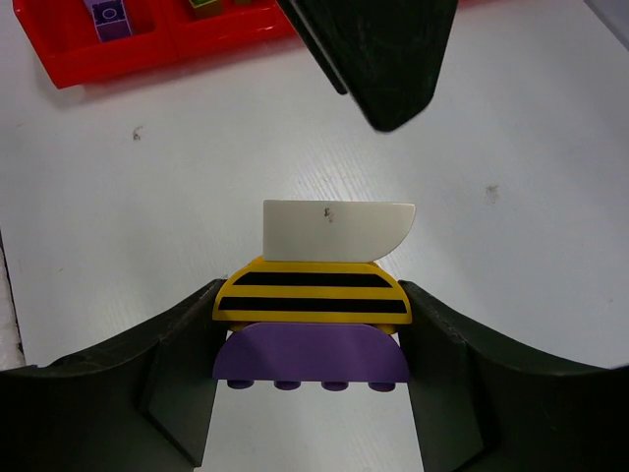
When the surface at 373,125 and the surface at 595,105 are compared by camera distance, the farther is the surface at 595,105.
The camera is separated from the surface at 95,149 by 37 centimetres.
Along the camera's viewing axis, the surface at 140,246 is 34 centimetres out.
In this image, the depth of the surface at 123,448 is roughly 7 centimetres.
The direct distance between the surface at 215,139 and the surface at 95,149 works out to 12 centimetres.
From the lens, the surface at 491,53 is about 44 centimetres away.
